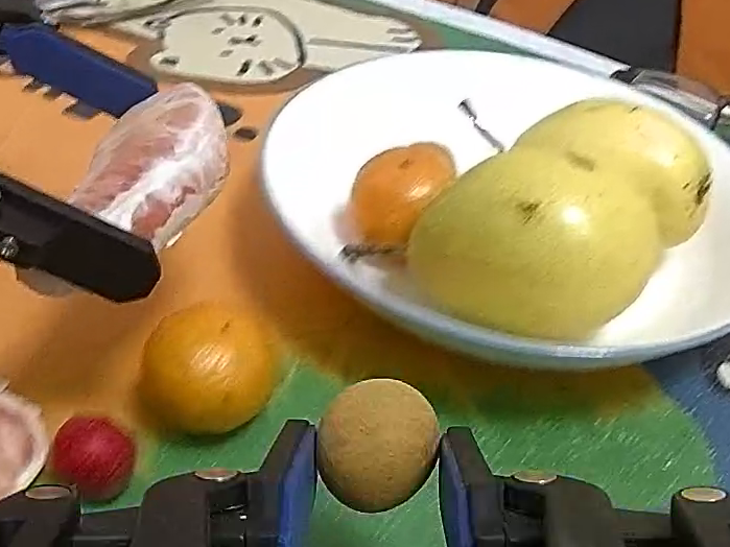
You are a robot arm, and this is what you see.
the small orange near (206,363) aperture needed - 4 centimeters.
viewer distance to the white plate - 27 centimeters.
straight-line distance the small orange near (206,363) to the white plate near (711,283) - 18 centimeters.
